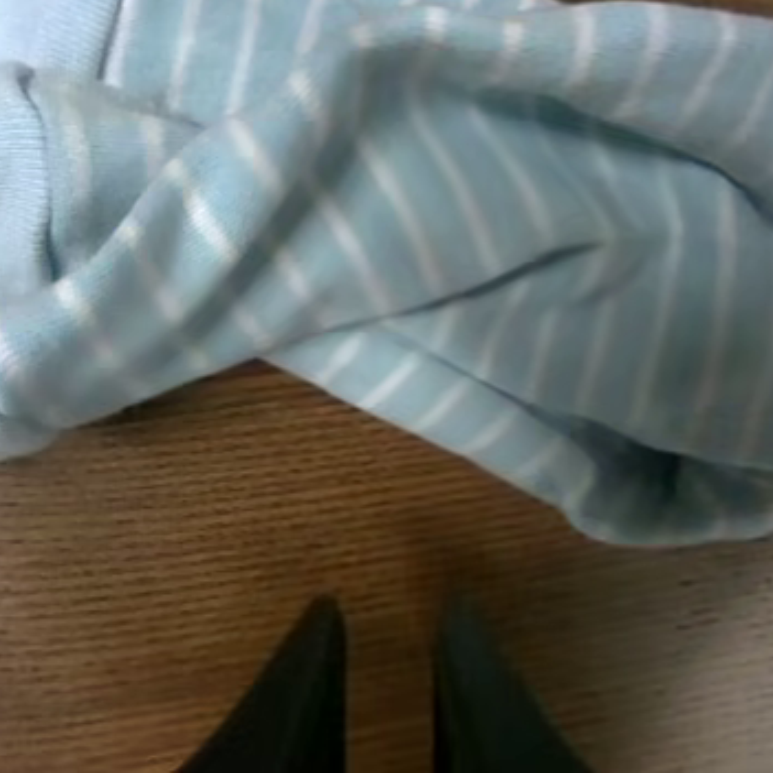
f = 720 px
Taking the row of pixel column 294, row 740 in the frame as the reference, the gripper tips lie above it.
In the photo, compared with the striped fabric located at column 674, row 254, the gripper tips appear lower.
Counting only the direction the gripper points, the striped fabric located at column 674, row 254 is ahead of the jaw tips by 51 millimetres.
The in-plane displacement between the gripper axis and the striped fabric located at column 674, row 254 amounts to 50 millimetres right and 37 millimetres up.
